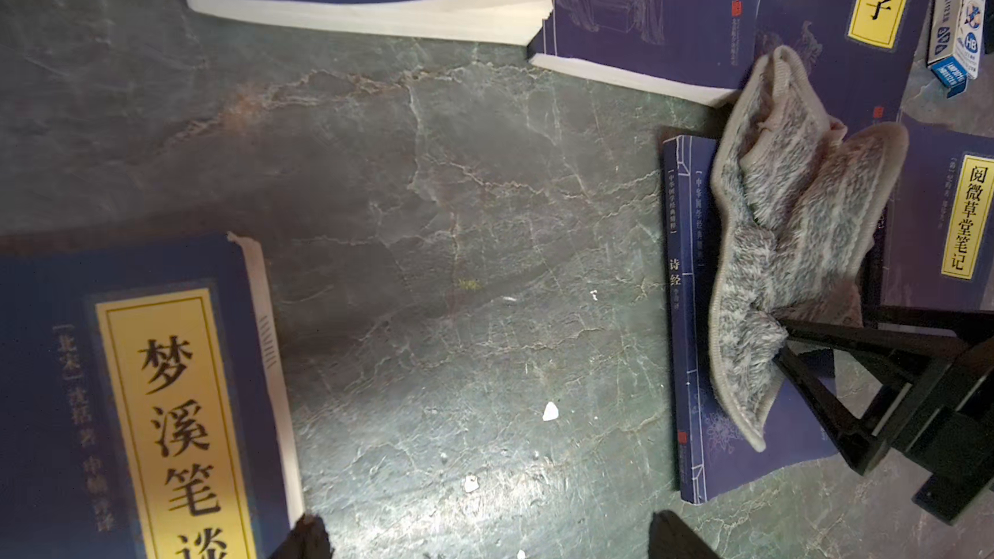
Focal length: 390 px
jaw alignment to the fluffy grey cloth @ (800, 184)	Right by 17.4 centimetres, up by 5.0 centimetres
lateral gap from the fingertips to the book @ (123, 492)	Left by 10.6 centimetres
estimated depth of the book @ (123, 492)	11.2 centimetres
remaining stroke from the fingertips to the fluffy grey cloth @ (800, 184)	16.2 centimetres
